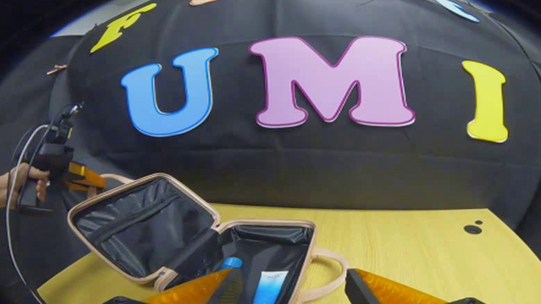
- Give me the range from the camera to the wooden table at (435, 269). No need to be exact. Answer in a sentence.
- From where the picture was taken, the wooden table at (435, 269) is about 25 cm away.
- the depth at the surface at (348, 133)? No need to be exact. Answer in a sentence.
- From the viewpoint of this photo, the surface at (348, 133) is 45 cm away.
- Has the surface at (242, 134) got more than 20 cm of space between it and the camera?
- Yes
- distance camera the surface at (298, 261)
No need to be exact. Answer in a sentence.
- From where the picture was taken, the surface at (298, 261) is about 33 cm away.
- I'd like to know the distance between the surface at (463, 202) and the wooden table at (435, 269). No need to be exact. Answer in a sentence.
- In the real scene, the surface at (463, 202) and the wooden table at (435, 269) are separated by 32 cm, point to point.
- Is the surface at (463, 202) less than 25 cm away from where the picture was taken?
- No
